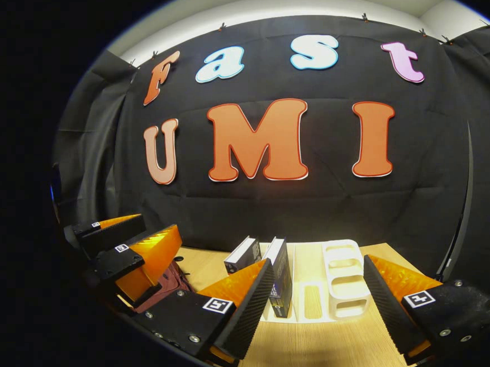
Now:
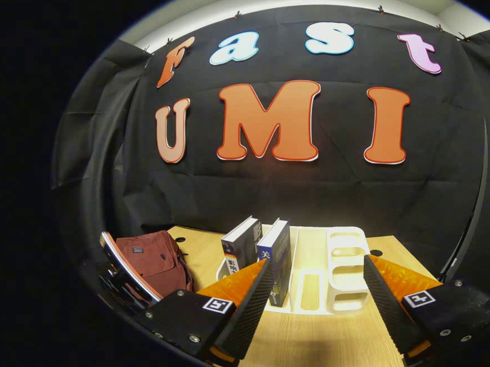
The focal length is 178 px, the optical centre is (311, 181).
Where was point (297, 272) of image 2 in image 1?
[298, 285]
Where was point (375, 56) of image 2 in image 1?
[359, 70]
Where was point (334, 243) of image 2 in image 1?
[330, 256]
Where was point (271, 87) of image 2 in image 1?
[259, 107]
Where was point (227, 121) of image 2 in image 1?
[216, 142]
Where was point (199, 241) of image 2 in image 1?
[197, 259]
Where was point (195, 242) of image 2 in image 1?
[193, 260]
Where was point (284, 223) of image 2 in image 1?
[281, 241]
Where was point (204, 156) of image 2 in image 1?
[195, 177]
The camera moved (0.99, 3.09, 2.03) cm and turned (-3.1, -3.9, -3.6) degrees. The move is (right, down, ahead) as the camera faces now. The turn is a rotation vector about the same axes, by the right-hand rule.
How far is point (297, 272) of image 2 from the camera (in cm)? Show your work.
In image 1: (298, 285)
Lens distortion: too large to triangulate
Estimated depth: about 47.0 cm
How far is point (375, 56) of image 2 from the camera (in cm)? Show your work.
In image 1: (359, 70)
Lens distortion: too large to triangulate
Estimated depth: about 44.8 cm
